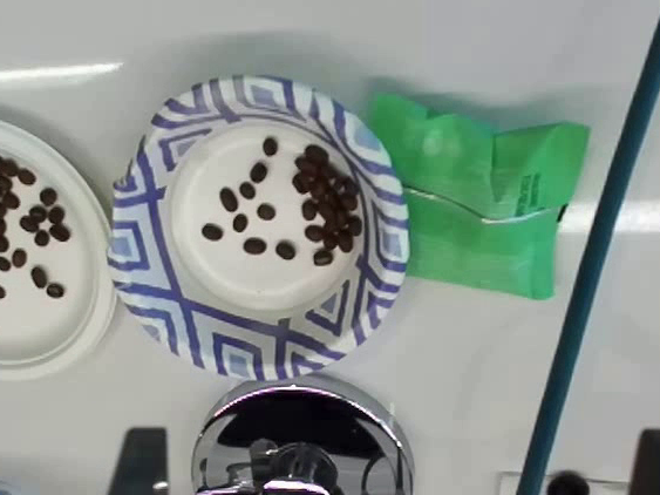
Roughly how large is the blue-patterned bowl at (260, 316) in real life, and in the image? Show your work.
Real span ≈ 14.8 cm
Opposite edges: (188, 358), (335, 101)
Span in the image = √((335 - 188)² + (358 - 101)²) = 296 px
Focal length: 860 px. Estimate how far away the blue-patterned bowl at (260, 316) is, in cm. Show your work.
Distance = focal length · real span / span in the image = 860 · 14.8 / 296 = 43.0 cm
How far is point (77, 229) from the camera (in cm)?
46.1
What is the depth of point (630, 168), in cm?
32.8
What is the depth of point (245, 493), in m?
0.50
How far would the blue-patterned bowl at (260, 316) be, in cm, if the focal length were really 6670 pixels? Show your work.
Distance = focal length · real span / span in the image = 6670 · 14.8 / 296 = 333.5 cm
